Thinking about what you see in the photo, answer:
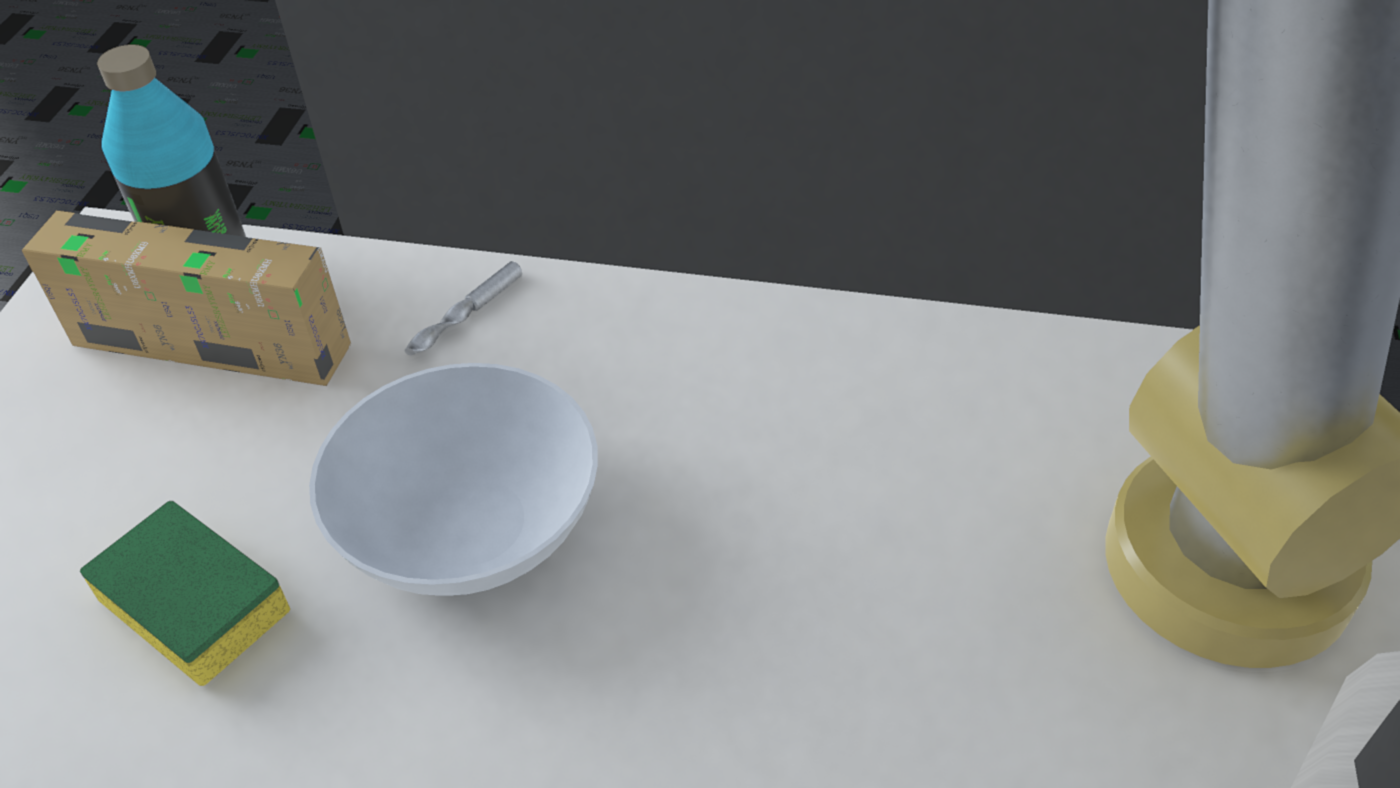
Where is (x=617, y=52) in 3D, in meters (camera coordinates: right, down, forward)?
(-0.076, -0.316, 1.215)

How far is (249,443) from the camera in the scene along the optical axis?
0.818 metres

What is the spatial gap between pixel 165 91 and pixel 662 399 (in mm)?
361

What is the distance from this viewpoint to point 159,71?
8.984ft

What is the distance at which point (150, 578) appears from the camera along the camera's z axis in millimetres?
713

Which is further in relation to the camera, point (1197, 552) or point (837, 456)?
point (837, 456)

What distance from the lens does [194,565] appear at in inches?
28.26

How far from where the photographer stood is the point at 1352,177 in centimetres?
45.6

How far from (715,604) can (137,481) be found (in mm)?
364

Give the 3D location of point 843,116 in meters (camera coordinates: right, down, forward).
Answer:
(0.133, -0.258, 1.218)

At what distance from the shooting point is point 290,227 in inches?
93.54

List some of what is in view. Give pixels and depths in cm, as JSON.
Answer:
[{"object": "bottle", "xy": [162, 150], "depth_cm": 80.8}, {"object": "box", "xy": [191, 296], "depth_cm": 81.4}]

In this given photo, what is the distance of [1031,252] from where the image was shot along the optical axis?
4.232 ft

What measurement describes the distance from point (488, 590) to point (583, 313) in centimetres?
22.8

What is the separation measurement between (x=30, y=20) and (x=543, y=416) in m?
2.659

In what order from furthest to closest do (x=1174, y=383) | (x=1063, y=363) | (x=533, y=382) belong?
(x=1063, y=363) > (x=533, y=382) > (x=1174, y=383)

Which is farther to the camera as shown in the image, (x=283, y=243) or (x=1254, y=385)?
(x=283, y=243)

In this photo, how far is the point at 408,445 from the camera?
0.785 m
